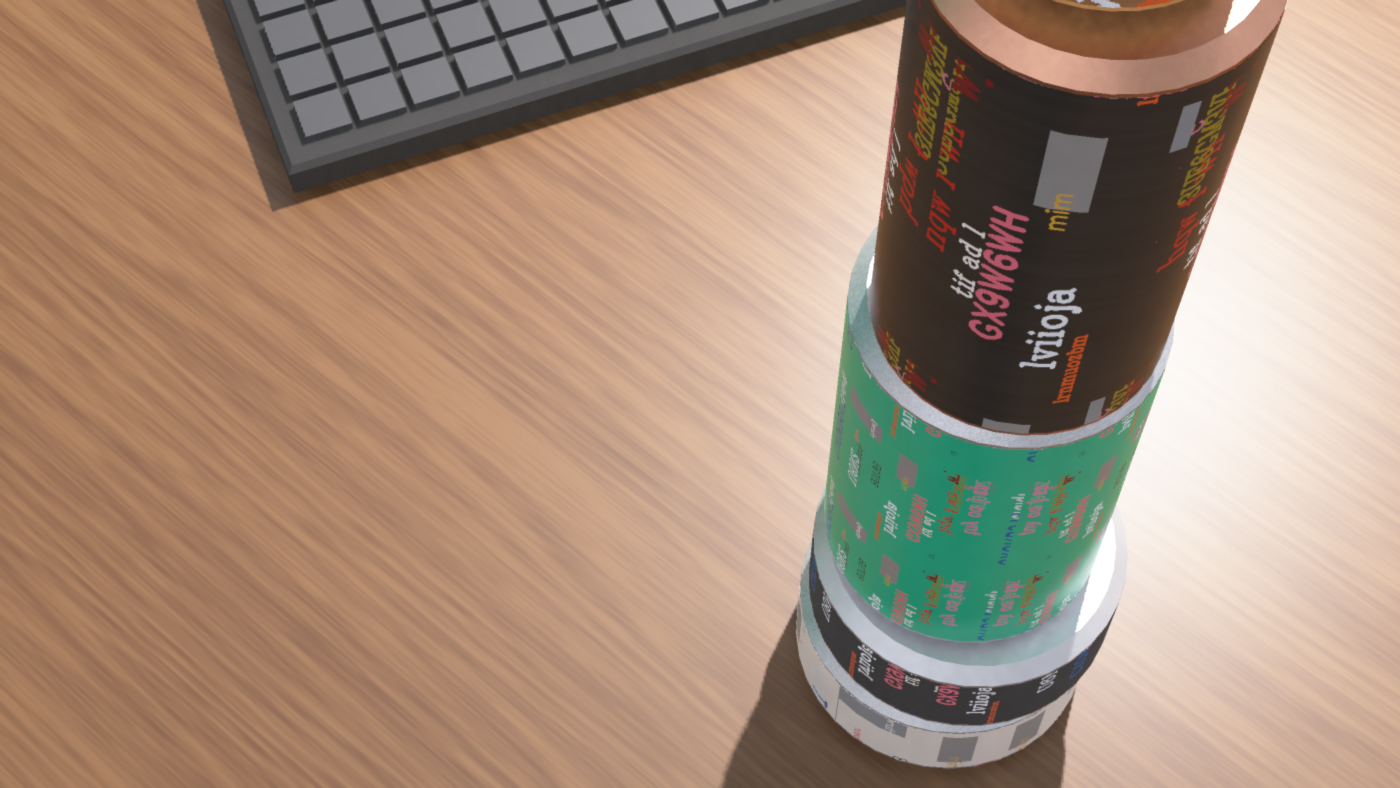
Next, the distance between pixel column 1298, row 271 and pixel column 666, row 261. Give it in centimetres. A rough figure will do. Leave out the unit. 21
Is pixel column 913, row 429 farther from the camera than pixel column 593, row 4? no
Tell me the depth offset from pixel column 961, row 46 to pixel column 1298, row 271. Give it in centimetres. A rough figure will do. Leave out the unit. 33
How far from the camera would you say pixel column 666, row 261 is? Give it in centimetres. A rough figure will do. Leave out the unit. 70
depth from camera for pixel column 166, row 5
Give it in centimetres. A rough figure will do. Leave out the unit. 75
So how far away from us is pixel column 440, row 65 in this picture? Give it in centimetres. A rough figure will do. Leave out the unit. 72
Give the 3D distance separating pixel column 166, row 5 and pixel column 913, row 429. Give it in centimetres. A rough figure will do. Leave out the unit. 40
